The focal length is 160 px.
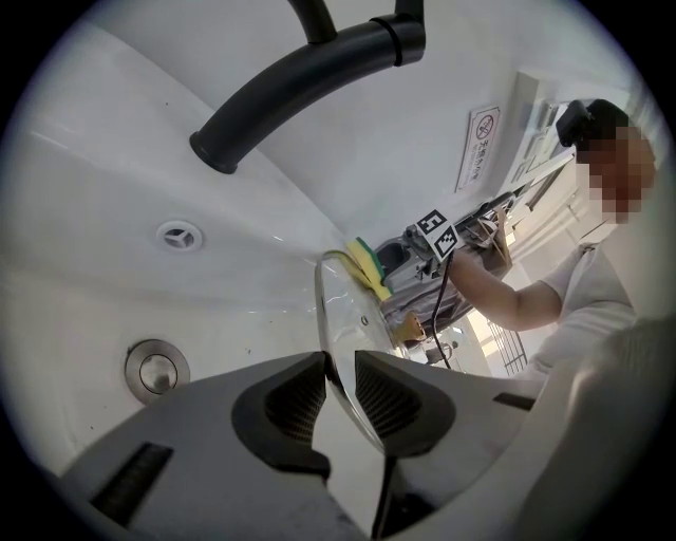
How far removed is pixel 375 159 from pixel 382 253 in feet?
0.674

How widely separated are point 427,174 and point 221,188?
39.4cm

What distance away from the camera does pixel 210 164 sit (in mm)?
85

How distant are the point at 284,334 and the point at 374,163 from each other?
320mm

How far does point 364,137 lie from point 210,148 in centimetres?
21.0

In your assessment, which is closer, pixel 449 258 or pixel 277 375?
pixel 277 375

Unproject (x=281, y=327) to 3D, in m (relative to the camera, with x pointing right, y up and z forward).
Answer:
(-0.088, -0.085, 0.229)

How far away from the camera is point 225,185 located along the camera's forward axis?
0.317ft

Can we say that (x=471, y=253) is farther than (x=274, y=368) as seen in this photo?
Yes

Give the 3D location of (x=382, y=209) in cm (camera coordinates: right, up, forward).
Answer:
(10.5, 14.7, 35.5)

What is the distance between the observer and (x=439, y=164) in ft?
0.939

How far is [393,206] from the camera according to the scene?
0.360m

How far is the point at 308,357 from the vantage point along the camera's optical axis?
88mm

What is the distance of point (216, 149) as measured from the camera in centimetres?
7.9

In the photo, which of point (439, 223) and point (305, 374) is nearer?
point (305, 374)

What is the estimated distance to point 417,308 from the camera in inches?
28.98

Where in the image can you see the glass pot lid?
[343,308]

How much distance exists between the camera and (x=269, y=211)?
14.0 cm
